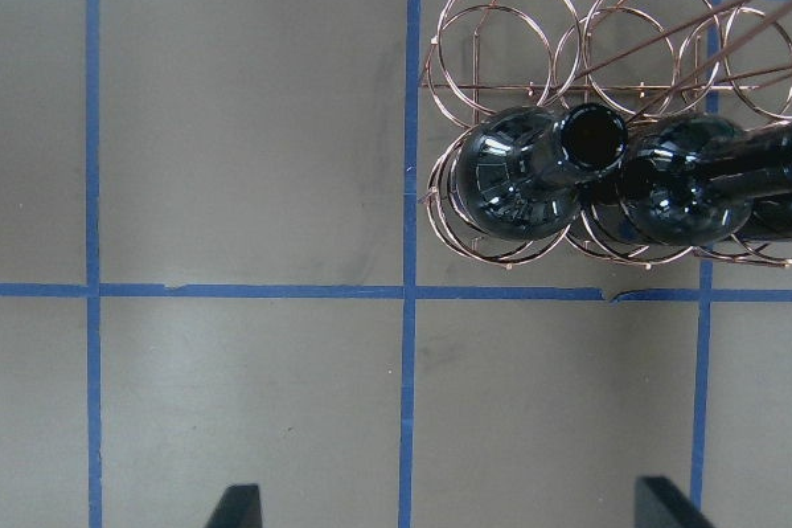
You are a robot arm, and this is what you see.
- gripper advance to level with the basket at (501, 28): 33.4 cm
- lateral and vertical fingertip move to the basket at (501, 28): Right by 6.7 cm / up by 21.4 cm
